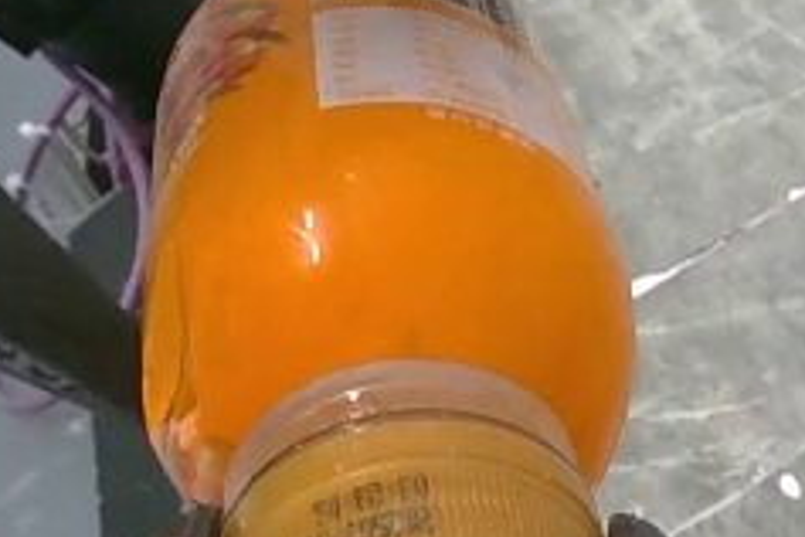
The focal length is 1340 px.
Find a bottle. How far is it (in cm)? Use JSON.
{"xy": [385, 338], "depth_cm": 14.2}
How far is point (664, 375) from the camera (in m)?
0.400
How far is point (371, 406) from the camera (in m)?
0.131
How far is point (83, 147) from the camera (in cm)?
64.7
